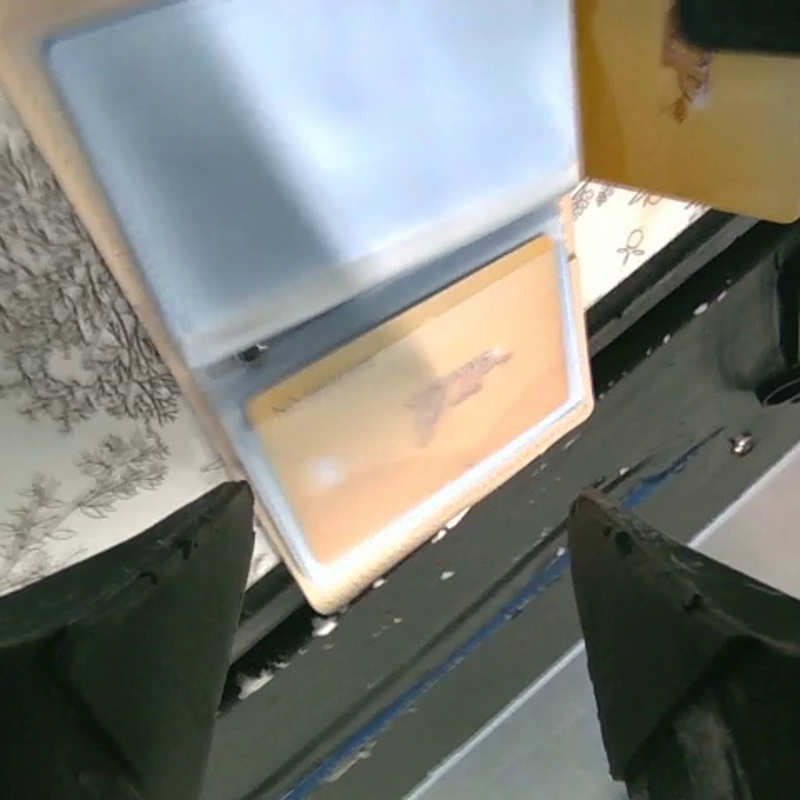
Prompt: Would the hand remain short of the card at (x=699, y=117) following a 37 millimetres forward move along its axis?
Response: Yep

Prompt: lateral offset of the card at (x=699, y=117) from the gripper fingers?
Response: Roughly 5.9 centimetres to the right for the card at (x=699, y=117).

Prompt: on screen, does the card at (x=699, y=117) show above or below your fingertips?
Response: The card at (x=699, y=117) appears above the fingertips in the camera image.

